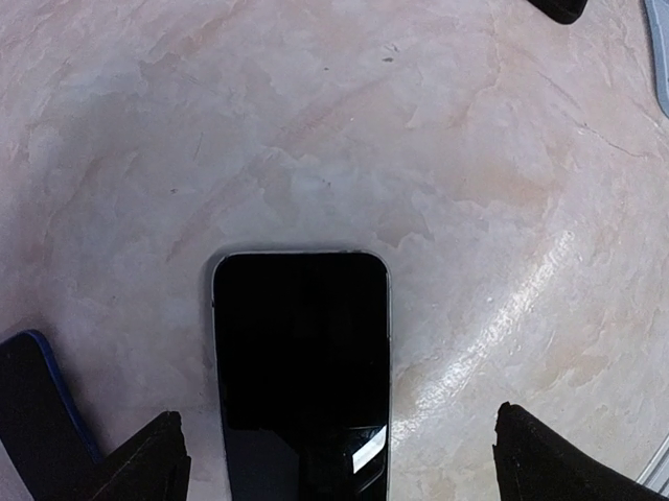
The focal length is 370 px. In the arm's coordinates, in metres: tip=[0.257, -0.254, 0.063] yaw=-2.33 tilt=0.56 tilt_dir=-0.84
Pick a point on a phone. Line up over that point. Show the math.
Phone: at (303, 318)
Where the gripper would land: (333, 389)
Offset right in the picture: about -0.011 m
Offset up in the picture: about 0.029 m
Picture right, in the arm's axes = (cos(yaw), sin(yaw)) = (cos(-2.33), sin(-2.33)) = (-0.688, -0.725)
Picture up, in the arm's axes = (-sin(yaw), cos(yaw)) = (0.725, -0.688)
Move = offset right * picture right + offset up * picture up = -0.011 * (-0.688, -0.725) + 0.029 * (0.725, -0.688) = (0.029, -0.012) m
New position = tip + move = (0.257, -0.254) + (0.029, -0.012) = (0.286, -0.266) m
Distance to move = sqrt(0.029^2 + (-0.012)^2) = 0.031 m
Already lined up (within 0.02 m)? 0.031 >= 0.02, so no
